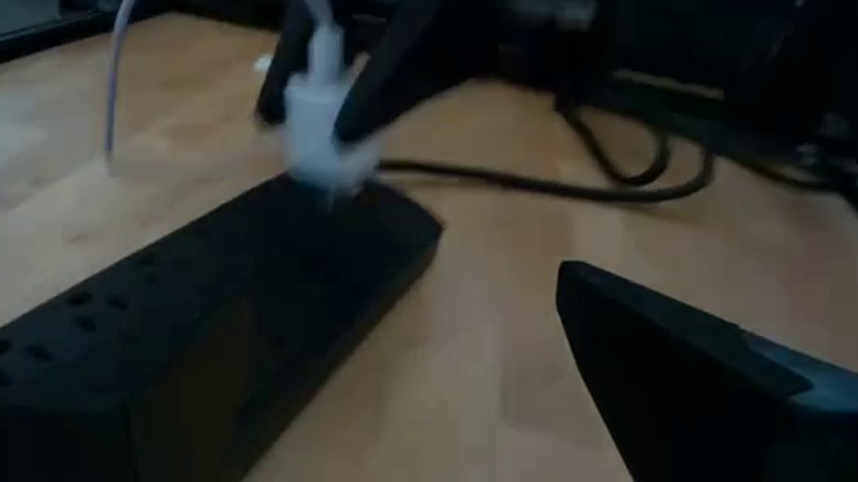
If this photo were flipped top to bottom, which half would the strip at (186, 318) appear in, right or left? left
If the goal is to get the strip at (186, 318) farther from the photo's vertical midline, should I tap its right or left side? right
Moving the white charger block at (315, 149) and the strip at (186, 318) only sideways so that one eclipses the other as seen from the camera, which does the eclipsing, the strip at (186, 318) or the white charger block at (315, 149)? the strip
